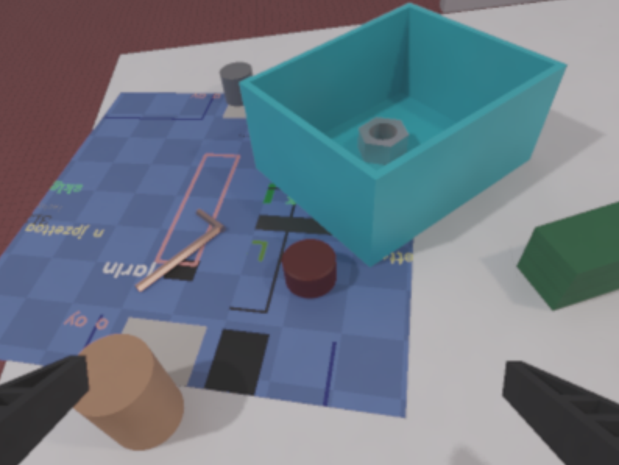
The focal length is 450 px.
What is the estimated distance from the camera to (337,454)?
9.68 inches

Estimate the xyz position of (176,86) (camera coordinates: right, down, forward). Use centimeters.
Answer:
(-15.5, -16.6, 54.1)

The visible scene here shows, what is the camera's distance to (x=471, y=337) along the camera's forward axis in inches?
11.52

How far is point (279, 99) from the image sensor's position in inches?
15.53

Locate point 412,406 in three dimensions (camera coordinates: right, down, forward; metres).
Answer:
(0.062, 0.105, 0.263)

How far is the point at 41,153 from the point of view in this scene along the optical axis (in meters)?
2.011

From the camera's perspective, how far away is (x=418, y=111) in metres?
0.464

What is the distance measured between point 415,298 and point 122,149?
331 mm

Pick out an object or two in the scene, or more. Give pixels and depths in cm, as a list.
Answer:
- bin [415,89]: 47.1 cm
- cylinder [309,269]: 31.0 cm
- nut [382,149]: 40.1 cm
- hex key [184,252]: 35.3 cm

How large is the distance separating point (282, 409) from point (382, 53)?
33.4 centimetres

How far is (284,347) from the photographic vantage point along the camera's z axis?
0.970 ft

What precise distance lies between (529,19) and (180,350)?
55.5 centimetres

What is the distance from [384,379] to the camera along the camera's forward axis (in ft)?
0.903

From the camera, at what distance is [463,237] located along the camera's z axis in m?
0.352
